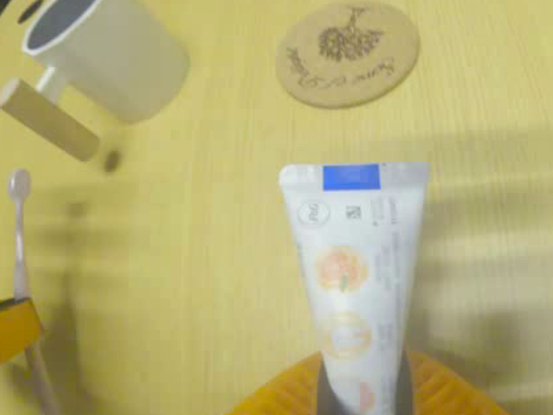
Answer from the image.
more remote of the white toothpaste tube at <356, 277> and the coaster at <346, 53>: the coaster
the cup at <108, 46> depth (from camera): 22.8 cm
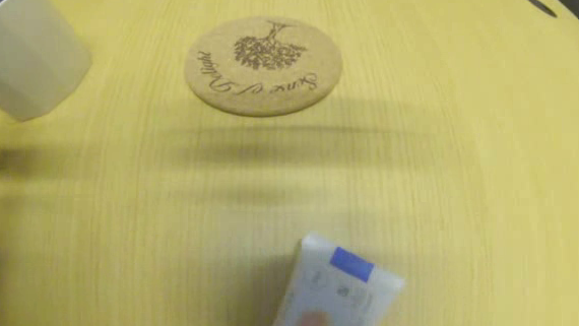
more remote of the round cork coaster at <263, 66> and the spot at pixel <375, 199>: the round cork coaster at <263, 66>
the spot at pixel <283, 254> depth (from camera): 14.6 cm
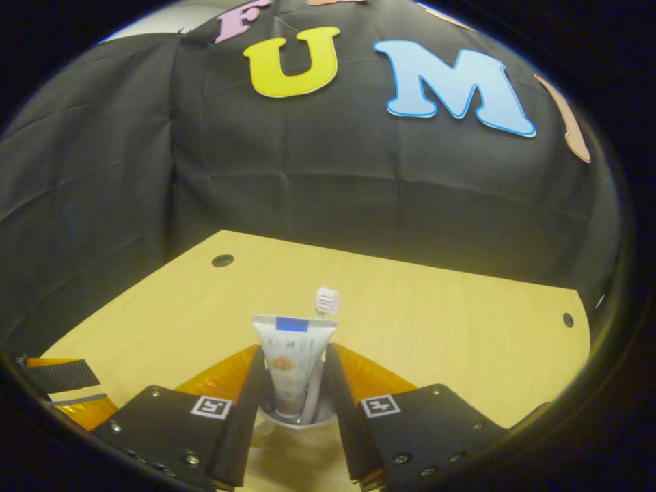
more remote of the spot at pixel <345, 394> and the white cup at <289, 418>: the white cup at <289, 418>
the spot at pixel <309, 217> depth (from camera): 59.2 cm
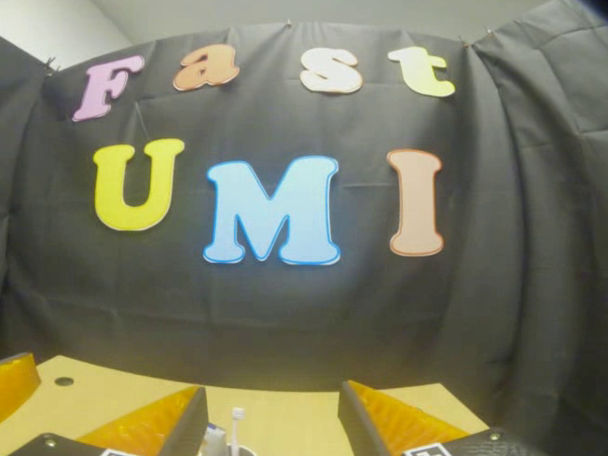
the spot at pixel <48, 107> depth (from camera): 86.8 cm
